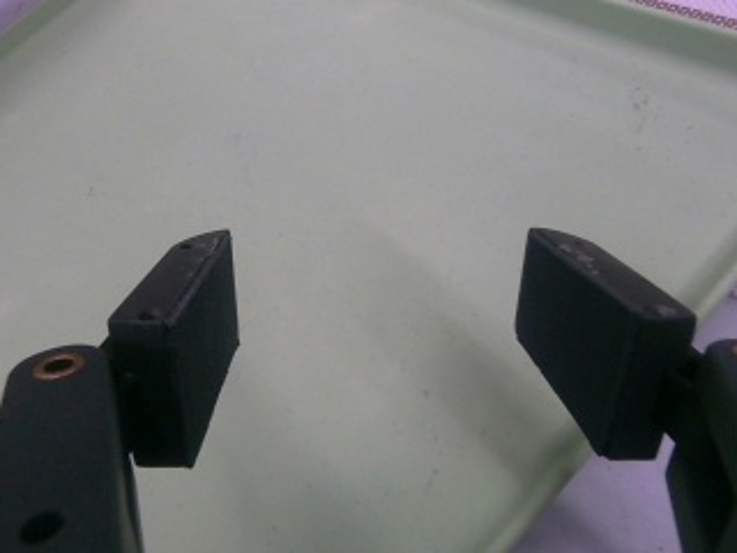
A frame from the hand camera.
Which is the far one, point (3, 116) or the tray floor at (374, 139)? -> Point (3, 116) sits farther back.
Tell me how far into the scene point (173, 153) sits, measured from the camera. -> Approximately 21.5 cm.
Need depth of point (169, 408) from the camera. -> Close to 7.2 cm.
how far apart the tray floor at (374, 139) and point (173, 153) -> Somewhere around 9.2 cm.
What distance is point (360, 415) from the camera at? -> Maybe 14.0 cm.
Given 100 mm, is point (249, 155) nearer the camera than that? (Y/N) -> N
